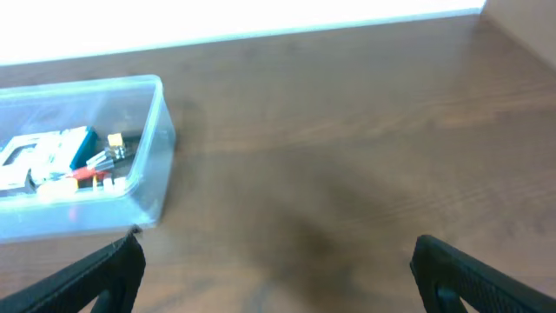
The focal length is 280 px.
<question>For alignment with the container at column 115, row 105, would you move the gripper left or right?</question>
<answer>Left.</answer>
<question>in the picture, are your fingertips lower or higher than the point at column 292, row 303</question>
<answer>Higher.</answer>
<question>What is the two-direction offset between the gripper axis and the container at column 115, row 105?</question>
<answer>Left by 234 millimeters / down by 32 millimeters.</answer>
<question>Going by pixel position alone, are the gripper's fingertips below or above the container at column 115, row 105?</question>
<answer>Below.</answer>
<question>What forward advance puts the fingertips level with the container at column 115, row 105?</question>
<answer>325 millimeters.</answer>
